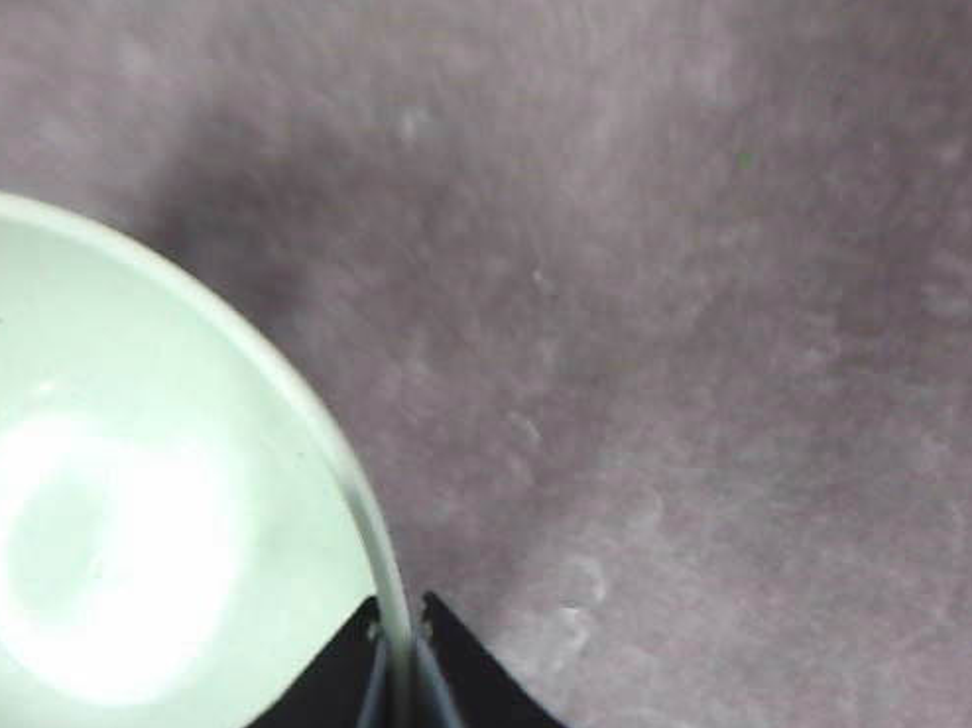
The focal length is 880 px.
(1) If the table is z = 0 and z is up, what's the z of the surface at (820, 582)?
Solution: Measured up from the table, the surface at (820, 582) is at 0.0 centimeters.
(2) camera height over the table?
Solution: The camera is 21.8 centimeters above the table.
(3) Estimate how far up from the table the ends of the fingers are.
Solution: The fingertips are 8.5 centimeters off the table.
